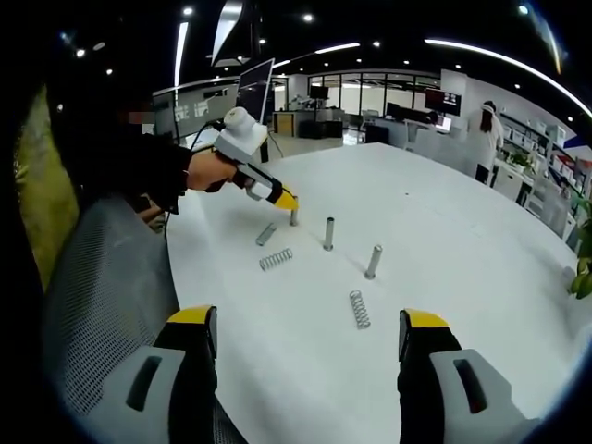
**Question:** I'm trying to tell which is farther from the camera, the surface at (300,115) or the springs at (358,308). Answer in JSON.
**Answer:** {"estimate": "surface at (300,115)"}

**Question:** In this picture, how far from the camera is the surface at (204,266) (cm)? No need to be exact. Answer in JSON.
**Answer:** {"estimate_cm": 29}

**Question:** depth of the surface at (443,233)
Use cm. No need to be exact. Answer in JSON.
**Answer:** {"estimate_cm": 36}

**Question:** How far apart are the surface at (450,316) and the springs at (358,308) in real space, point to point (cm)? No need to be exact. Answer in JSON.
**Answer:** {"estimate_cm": 14}

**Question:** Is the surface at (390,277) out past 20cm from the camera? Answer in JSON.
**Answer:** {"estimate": true}

